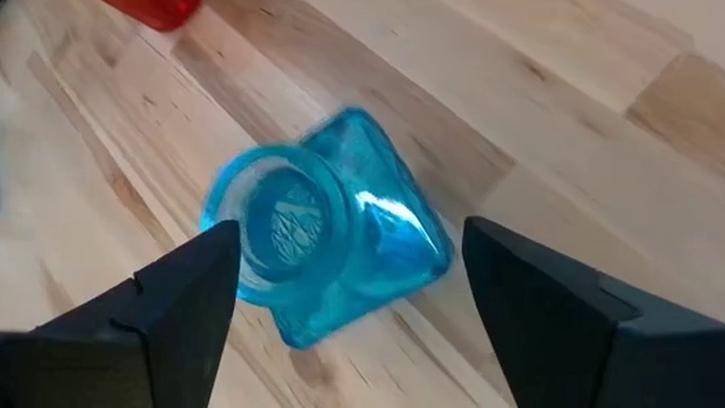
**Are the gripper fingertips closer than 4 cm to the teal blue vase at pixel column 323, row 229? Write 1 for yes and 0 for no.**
1

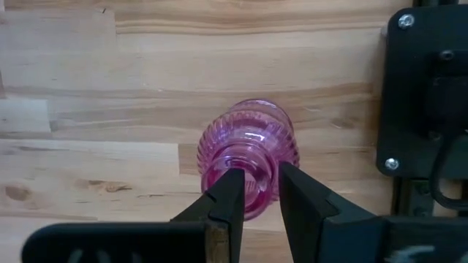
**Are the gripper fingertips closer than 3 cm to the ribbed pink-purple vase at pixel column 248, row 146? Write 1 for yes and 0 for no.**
1

